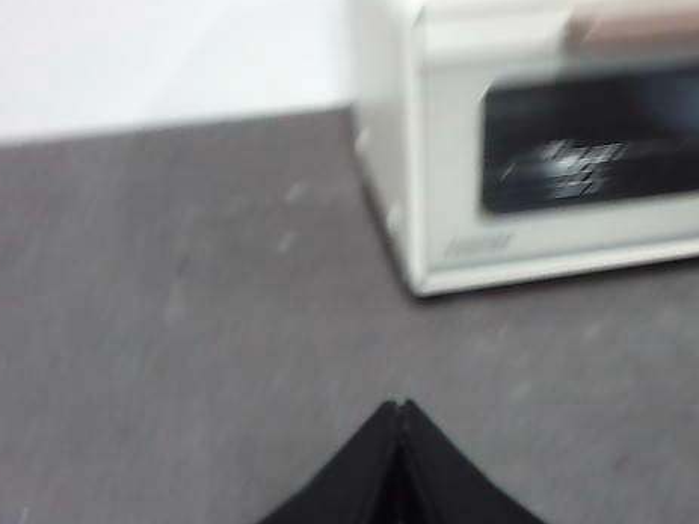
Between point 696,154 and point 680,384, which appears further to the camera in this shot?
point 696,154

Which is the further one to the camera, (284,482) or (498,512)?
(284,482)

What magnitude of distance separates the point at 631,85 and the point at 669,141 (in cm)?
5.0

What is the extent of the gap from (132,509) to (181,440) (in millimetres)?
45

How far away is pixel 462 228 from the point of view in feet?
1.333

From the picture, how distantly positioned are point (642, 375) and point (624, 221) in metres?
0.099

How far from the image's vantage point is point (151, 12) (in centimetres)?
65.6

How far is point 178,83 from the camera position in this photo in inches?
27.38

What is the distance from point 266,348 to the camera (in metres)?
0.430

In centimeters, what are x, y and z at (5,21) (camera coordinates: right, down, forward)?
(-30.5, -21.3, 64.3)

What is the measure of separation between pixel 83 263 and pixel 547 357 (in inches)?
13.37

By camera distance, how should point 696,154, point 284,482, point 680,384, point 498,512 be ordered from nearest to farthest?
point 498,512 → point 284,482 → point 680,384 → point 696,154

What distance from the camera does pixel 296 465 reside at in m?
0.352

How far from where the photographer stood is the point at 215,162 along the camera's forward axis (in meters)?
0.647

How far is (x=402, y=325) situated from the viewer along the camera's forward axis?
1.435 ft

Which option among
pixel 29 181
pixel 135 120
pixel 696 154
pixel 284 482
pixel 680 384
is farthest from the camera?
pixel 135 120

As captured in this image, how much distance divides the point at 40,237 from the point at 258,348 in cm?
23.3

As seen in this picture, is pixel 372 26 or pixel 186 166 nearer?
pixel 372 26

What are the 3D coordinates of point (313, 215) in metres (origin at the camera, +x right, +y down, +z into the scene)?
(-0.029, -0.038, 0.558)

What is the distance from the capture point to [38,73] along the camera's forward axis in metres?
0.672

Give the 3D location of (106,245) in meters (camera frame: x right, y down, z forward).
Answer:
(-0.185, -0.012, 0.540)

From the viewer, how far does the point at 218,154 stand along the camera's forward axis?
2.173 feet

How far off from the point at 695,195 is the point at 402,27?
21.9cm
